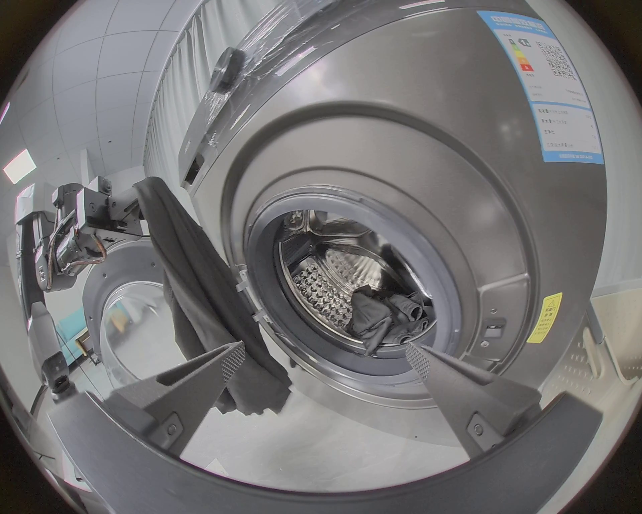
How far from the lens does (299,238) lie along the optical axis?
549 millimetres

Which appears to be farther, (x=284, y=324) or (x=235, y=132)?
(x=284, y=324)

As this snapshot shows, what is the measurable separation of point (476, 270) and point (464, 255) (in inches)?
0.67

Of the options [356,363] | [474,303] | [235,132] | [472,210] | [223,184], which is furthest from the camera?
[356,363]

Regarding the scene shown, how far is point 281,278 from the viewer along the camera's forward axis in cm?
36.0

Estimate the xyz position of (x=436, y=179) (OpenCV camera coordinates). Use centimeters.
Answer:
(7.9, -5.3, 10.1)

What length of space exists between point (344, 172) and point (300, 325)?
31.9 centimetres

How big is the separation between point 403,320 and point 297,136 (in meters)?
0.365

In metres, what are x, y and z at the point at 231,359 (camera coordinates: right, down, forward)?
(-0.050, 0.058, 0.082)

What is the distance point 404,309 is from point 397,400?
0.179m

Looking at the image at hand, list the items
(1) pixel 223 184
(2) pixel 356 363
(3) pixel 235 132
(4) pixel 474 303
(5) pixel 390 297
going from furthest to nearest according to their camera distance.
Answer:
1. (5) pixel 390 297
2. (2) pixel 356 363
3. (1) pixel 223 184
4. (3) pixel 235 132
5. (4) pixel 474 303

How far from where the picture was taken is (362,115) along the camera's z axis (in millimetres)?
103

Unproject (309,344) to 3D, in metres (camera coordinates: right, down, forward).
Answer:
(-0.026, 0.182, 0.336)

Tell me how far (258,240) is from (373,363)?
292 millimetres

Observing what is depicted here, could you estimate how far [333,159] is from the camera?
0.453ft

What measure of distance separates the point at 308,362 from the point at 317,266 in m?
0.333

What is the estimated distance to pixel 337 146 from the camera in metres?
0.129

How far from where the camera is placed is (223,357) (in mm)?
74

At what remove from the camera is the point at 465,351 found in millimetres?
134

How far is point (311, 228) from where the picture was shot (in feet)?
1.890

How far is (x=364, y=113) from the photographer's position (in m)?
0.101

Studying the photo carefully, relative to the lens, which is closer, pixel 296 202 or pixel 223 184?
pixel 296 202

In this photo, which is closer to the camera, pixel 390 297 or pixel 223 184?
pixel 223 184
